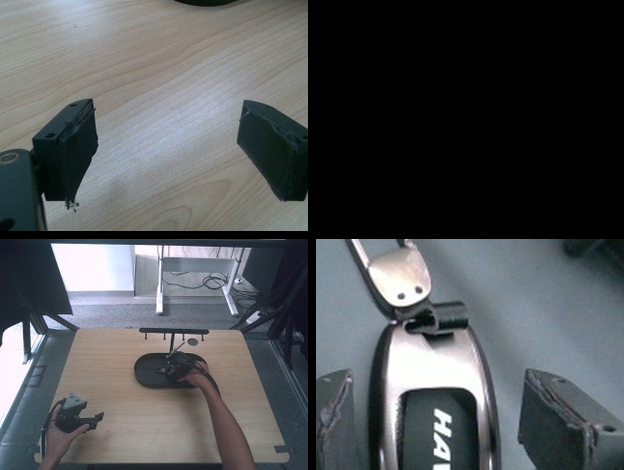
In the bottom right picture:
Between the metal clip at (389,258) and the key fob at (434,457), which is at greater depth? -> the metal clip
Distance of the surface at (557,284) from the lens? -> around 14.7 cm
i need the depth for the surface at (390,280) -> around 12.7 cm
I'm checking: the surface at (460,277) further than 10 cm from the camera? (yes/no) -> yes
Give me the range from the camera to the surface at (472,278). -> around 13.9 cm
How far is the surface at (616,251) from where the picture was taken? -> around 15.1 cm
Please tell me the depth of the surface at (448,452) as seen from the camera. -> around 10.7 cm
